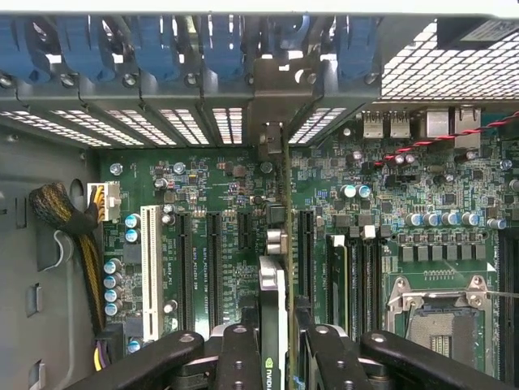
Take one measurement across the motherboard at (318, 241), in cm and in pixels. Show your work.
True span ≈ 27.4 cm
Edge pixels: (104, 228), (498, 253)
Apparent span = √((498 − 104)² + (253 − 228)²) = 395 px
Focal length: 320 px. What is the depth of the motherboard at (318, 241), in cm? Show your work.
Depth = focal length × true span ÷ apparent span = 320 × 27.4 ÷ 395 = 22.2 cm
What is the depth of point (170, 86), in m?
0.11
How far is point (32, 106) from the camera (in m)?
0.11
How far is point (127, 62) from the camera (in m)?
0.10
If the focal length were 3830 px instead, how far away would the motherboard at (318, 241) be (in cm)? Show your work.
Depth = focal length × true span ÷ apparent span = 3830 × 27.4 ÷ 395 = 265.7 cm
